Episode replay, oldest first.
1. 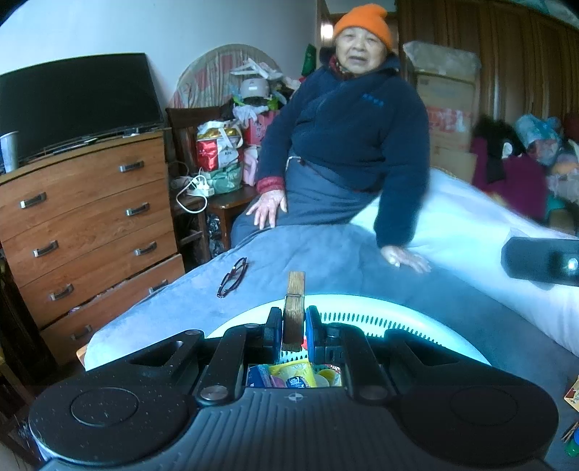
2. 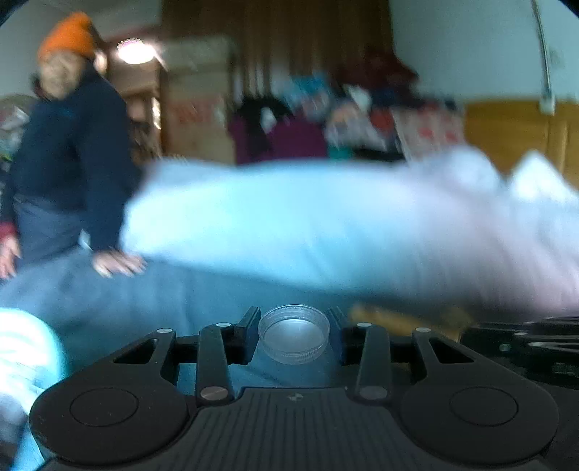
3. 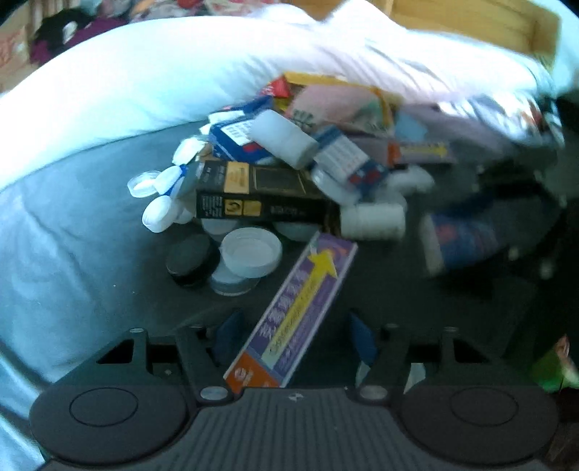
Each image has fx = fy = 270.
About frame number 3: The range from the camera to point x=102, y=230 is 20.2 centimeters.
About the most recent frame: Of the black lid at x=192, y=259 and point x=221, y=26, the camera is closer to the black lid at x=192, y=259.
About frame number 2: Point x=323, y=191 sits 48.6 centimeters from the camera.
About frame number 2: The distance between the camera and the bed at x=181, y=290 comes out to 45.9 centimeters.
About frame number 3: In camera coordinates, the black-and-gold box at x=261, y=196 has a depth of 16.6 centimeters.
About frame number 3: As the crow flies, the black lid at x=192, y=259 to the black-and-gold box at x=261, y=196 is 5.9 centimeters.
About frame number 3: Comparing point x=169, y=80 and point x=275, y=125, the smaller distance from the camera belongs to point x=275, y=125.
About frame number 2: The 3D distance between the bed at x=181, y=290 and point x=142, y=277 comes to 12.1 centimeters.
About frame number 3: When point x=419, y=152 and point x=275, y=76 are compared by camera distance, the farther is point x=275, y=76.
